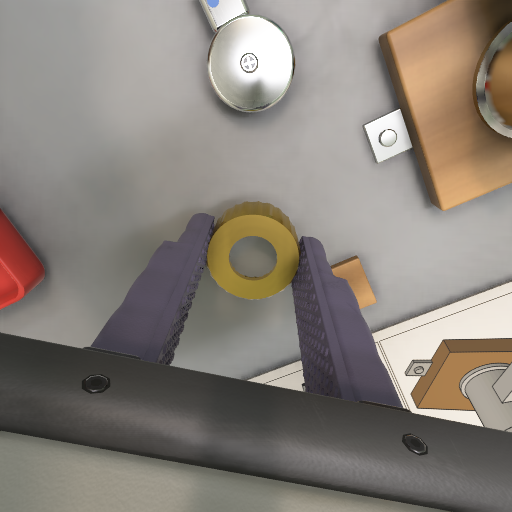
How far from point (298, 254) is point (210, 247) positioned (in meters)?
0.04

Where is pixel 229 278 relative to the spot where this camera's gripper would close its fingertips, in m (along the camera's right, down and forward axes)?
(-0.012, 0.016, -0.012)

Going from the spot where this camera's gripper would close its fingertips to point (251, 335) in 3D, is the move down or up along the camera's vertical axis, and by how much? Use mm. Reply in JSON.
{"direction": "down", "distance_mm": 62}

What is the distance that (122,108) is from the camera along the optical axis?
0.22 metres

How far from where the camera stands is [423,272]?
26.0 cm

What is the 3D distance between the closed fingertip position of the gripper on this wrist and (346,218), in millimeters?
71

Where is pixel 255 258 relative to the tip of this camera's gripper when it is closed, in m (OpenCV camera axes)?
(0.001, 0.007, 0.050)

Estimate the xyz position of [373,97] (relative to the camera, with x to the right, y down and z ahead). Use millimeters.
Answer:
(65, -88, 219)

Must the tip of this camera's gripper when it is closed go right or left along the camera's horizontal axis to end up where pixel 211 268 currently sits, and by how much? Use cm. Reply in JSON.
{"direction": "left", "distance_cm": 2.1}

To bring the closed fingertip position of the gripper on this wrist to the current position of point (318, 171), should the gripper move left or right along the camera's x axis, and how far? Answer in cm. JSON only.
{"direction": "right", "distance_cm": 3.8}

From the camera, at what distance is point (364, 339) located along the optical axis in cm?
12.3

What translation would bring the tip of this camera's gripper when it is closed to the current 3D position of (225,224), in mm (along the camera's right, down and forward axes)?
(-13, -10, -23)

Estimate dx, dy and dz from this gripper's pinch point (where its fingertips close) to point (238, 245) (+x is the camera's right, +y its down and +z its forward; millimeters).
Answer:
(-10, -2, 47)

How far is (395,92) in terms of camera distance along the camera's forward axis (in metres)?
0.21

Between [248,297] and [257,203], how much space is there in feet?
0.16

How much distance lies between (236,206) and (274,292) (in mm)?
47

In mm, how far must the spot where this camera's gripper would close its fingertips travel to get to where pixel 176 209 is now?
66

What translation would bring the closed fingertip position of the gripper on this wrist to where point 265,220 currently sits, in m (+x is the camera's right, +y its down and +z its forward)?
(0.006, -0.012, -0.024)

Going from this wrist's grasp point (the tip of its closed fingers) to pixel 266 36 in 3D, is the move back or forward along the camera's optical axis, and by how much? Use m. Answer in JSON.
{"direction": "back", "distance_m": 0.020}

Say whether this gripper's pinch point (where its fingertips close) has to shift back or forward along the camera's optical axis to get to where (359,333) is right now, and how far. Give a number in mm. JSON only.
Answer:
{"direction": "back", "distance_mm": 83}
